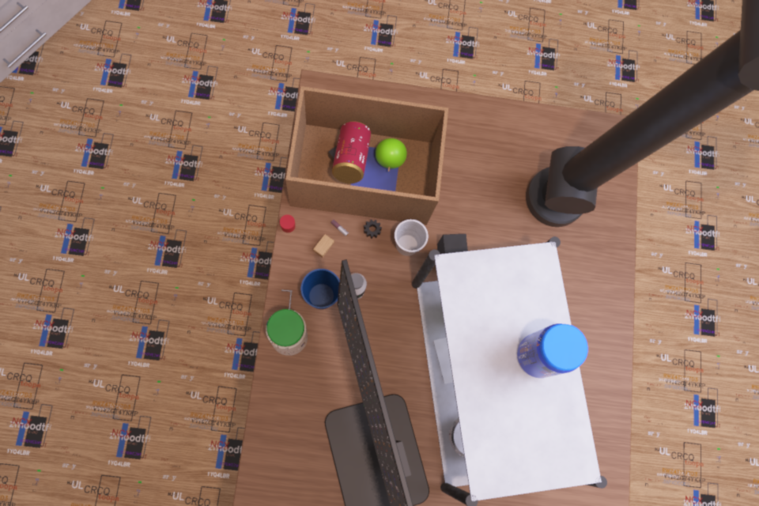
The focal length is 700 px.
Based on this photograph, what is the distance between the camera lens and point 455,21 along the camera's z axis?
2.54m

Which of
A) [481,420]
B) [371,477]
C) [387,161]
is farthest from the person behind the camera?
[387,161]

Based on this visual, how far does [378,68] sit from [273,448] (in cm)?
151.1

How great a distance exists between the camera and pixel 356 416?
141.8 centimetres

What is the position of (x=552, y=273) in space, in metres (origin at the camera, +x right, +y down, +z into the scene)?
(0.309, 0.038, 1.258)

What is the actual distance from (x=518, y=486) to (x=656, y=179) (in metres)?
1.62

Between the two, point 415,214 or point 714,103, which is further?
point 415,214

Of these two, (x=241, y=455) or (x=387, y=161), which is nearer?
(x=241, y=455)

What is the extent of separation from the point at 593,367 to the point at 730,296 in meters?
1.15

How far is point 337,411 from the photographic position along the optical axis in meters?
1.42

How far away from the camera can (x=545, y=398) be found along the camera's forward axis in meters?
1.20

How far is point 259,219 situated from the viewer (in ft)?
7.59

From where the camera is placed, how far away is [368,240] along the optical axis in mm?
1518

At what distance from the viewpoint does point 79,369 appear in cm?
215.6

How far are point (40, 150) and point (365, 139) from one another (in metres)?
1.38

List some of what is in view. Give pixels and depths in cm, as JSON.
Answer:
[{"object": "monitor", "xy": [356, 429], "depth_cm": 141.2}, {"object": "jar", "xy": [553, 351], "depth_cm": 108.0}]

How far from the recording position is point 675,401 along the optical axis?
227.3 cm

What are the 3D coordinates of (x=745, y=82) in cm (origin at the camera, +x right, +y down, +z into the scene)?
(47.5, -22.1, 91.1)
